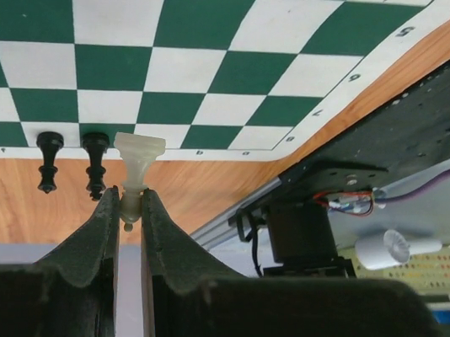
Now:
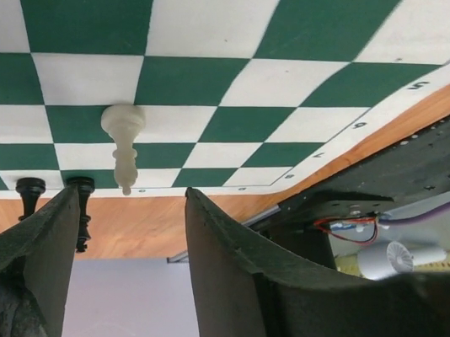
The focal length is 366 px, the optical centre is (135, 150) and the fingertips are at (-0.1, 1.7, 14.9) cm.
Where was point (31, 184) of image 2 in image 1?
[51, 137]
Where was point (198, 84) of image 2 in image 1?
[211, 24]
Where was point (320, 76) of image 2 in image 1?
[318, 17]
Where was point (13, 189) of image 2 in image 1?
[33, 145]
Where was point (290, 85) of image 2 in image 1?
[291, 27]
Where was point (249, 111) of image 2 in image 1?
[254, 57]
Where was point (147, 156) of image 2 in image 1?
[160, 108]
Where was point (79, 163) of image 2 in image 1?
[97, 114]
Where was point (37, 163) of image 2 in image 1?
[59, 113]
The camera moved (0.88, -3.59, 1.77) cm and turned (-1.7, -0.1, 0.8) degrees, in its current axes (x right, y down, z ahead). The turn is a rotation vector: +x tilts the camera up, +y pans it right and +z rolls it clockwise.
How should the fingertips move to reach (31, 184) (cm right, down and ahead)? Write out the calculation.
In image 1: (51, 137)
Lens distortion: small
Corrected for the turn = (51, 137) rotated by (1.7, 0.1, -0.8) degrees = (51, 127)
Shift in y = 127 - 184 = -57 px
Pixels from centre = 127 - 150 = -23 px
Depth = (focal length * move down - pixels from centre * move ahead) / shift = (366 * (-3.59) - (-23) * 1.77) / (-57) = (-1313.94 - (-40.71)) / (-57) = -1273.23 / (-57) = 22.3 cm
Right of the camera = (x - centre x) * depth / focal length = (31 - 135) * 22.3 / 366 = -6.3 cm
Down from the camera = (y - centre y) * depth / focal length = (184 - 150) * 22.3 / 366 = 2.1 cm
From the fingertips = (right, down, depth) - fingertips = (-6.3, 2.1, 22.3) - (-0.1, 1.7, 14.9) = (-6.2, 0.4, 7.4) cm
Between the fingers? no
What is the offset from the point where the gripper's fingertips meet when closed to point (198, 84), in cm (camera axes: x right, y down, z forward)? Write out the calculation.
In image 1: (211, 24)
Lens distortion: small
Corrected for the turn = (211, 24) rotated by (1.7, 0.1, -0.8) degrees = (211, 11)
Shift in y = 11 - 84 = -73 px
Pixels from centre = 11 - 150 = -139 px
Depth = (focal length * move down - pixels from centre * move ahead) / shift = (366 * (-3.59) - (-139) * 1.77) / (-73) = (-1313.94 - (-246.03)) / (-73) = -1067.91 / (-73) = 14.6 cm
Right of the camera = (x - centre x) * depth / focal length = (198 - 135) * 14.6 / 366 = 2.5 cm
Down from the camera = (y - centre y) * depth / focal length = (84 - 150) * 14.6 / 366 = -2.6 cm
From the fingertips = (right, down, depth) - fingertips = (2.5, -2.6, 14.6) - (-0.1, 1.7, 14.9) = (2.6, -4.3, -0.3) cm
Between the fingers? no
